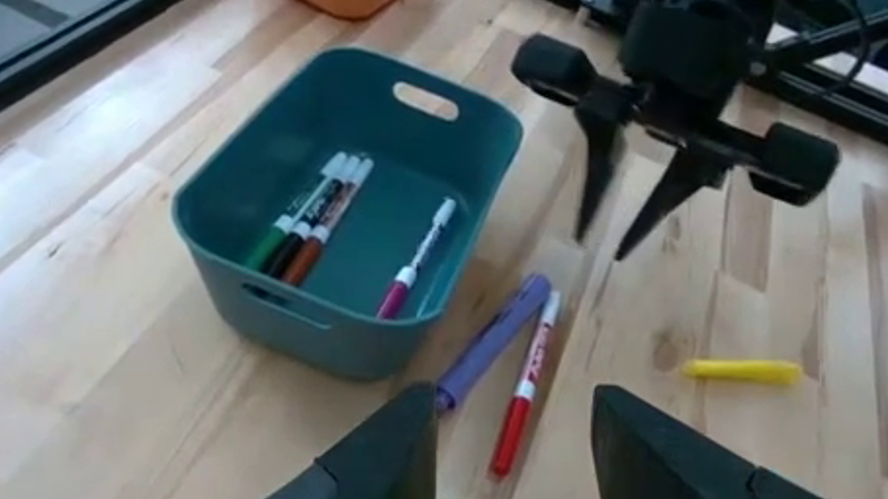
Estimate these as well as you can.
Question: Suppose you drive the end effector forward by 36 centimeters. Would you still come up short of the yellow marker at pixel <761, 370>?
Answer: nope

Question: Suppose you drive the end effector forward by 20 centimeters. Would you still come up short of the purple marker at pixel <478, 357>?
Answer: yep

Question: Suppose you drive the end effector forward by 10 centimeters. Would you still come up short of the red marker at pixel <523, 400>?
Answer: yep

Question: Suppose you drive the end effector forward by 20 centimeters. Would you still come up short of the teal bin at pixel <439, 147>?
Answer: yep

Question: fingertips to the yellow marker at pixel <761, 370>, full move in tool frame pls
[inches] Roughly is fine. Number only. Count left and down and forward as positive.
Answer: -7, 5, 11

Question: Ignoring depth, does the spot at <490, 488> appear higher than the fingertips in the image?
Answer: nope

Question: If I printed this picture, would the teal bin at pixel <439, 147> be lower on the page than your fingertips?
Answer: nope

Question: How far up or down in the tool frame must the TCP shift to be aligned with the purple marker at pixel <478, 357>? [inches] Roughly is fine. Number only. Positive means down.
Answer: 4

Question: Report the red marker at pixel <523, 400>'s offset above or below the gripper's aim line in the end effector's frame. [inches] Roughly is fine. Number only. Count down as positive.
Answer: 5

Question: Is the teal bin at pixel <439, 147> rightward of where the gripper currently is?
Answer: nope

